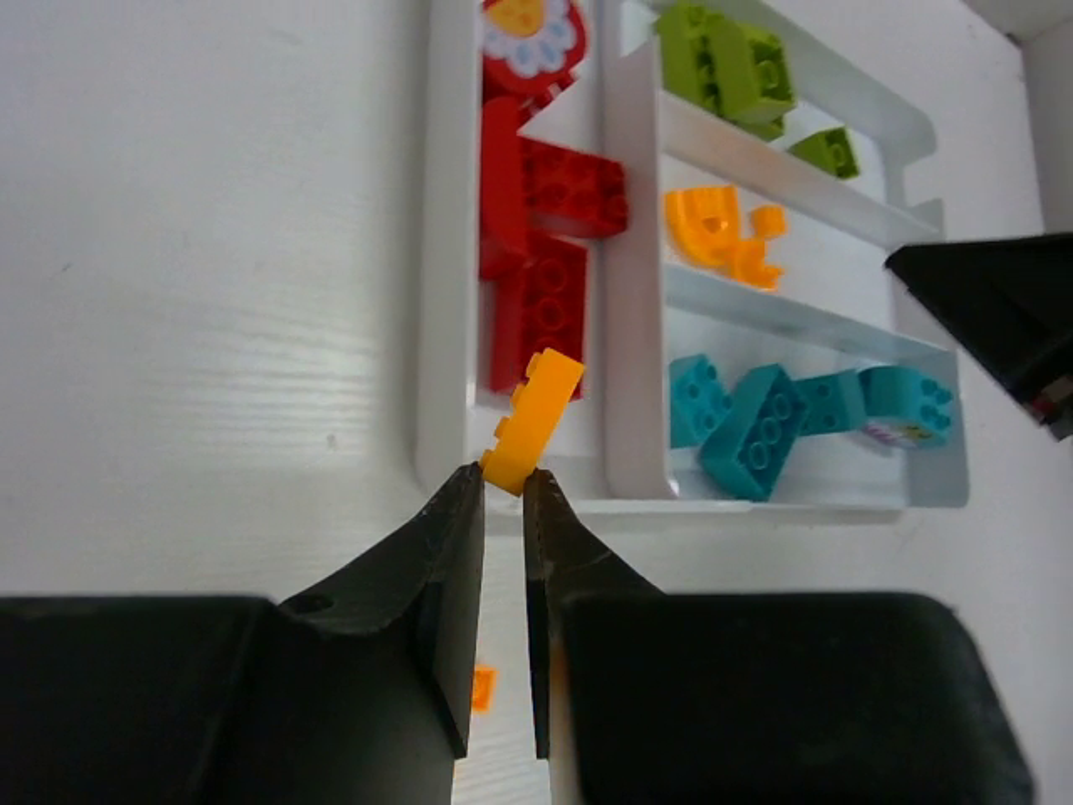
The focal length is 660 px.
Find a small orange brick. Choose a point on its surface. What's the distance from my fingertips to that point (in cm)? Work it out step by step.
Where the fingertips would meet: pixel (514, 483), depth ≈ 14.9 cm
Small orange brick: pixel (533, 420), depth ≈ 14.5 cm
Forward = object depth − fingertip depth = 14.5 − 14.9 = -0.4 cm
Right of the fingertips ≈ 0.4 cm
Down from the fingertips ≈ -1.4 cm
Straight-line distance = √(forward² + right² + down²) = √((-0.4)² + 0.4² + (-1.4)²) = 1.5 cm
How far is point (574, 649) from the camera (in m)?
0.037
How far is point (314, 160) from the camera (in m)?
0.235
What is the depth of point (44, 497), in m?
0.180
